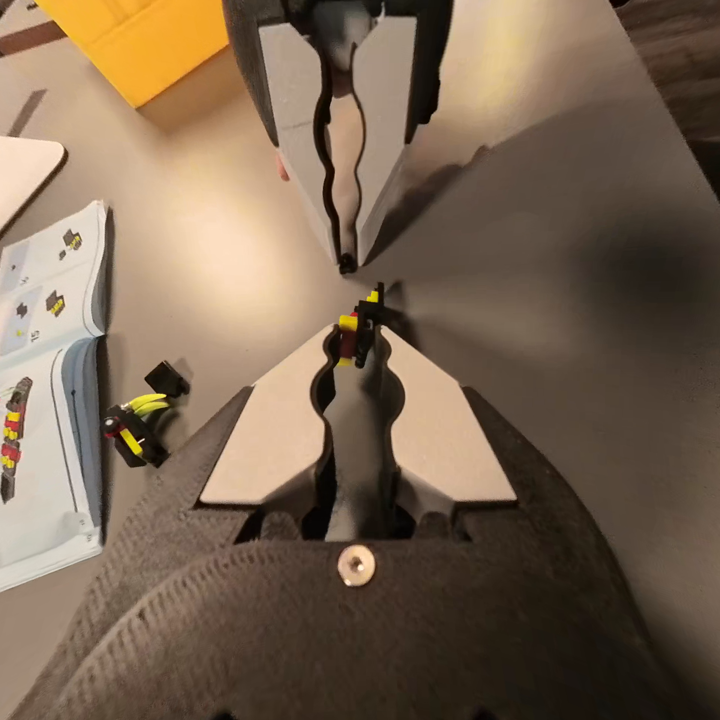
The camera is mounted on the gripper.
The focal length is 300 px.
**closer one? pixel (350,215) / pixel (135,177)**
pixel (350,215)

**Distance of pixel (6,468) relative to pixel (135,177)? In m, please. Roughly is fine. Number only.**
0.24

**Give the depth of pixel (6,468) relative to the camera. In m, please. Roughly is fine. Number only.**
0.16

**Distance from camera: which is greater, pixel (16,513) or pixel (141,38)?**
pixel (141,38)

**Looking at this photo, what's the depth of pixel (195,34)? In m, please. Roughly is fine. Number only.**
0.29

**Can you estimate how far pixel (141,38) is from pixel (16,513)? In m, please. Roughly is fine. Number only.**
0.39

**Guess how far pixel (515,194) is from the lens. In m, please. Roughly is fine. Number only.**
0.18

